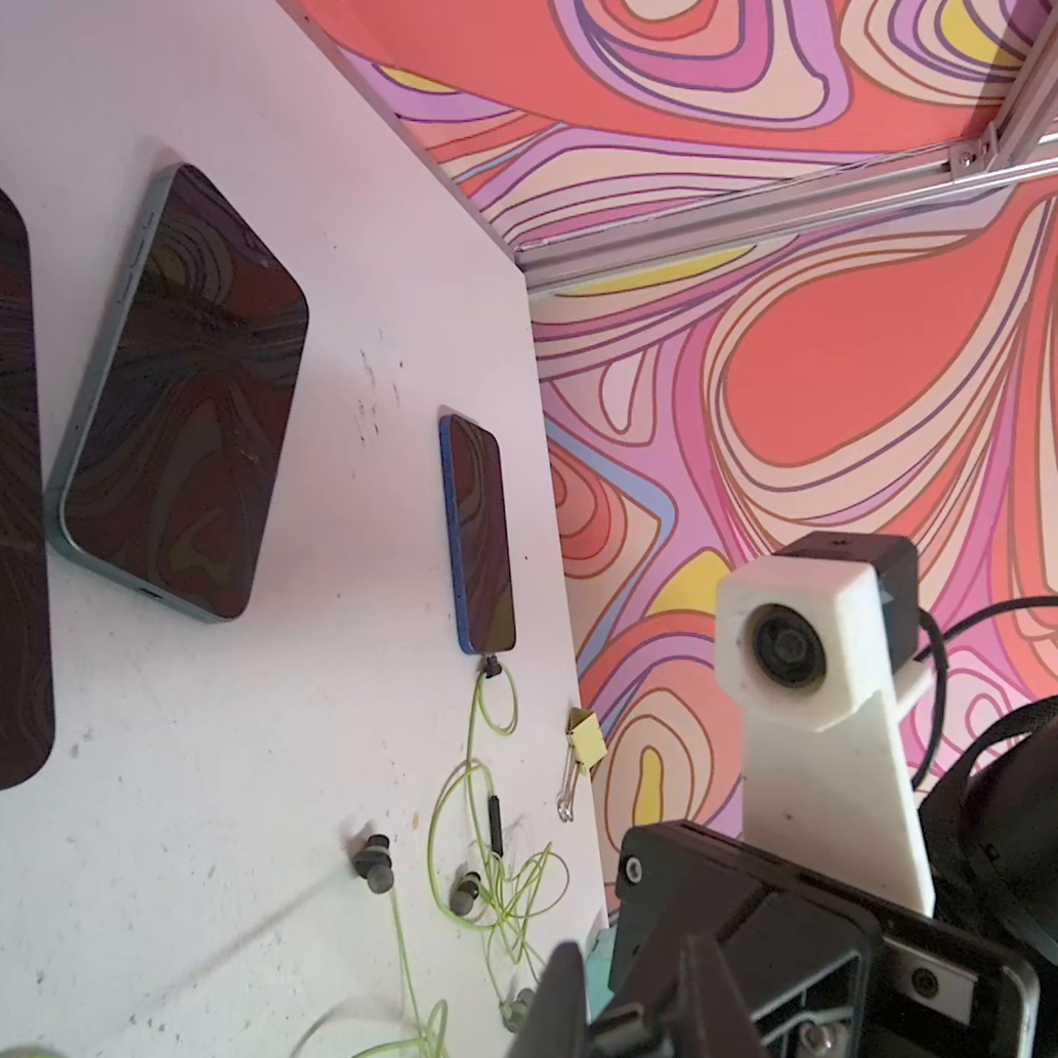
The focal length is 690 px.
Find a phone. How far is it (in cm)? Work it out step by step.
Position in the image: (159, 504)
Endpoints: (94, 359), (287, 421)
Size in pixels = sqrt((287 - 94)^2 + (421 - 359)^2) = 203 px
Real size: about 7.2 cm
Depth = focal length * real size / size in pixels = 690 * 7.2 / 203 = 24.5 cm
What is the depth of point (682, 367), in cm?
69.0
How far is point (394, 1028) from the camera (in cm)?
32.1
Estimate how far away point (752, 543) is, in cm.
68.4
